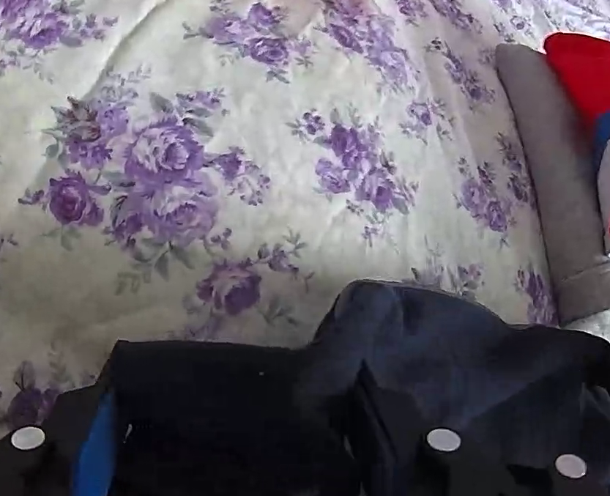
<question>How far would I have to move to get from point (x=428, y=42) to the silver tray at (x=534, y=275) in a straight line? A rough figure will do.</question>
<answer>No silver tray visible.</answer>
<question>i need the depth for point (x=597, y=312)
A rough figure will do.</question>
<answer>24 cm.</answer>
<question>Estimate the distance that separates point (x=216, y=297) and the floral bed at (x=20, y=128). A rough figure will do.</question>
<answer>9 cm.</answer>
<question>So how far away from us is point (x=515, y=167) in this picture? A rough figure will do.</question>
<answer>29 cm.</answer>
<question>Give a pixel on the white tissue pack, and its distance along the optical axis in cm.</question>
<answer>Not found.</answer>
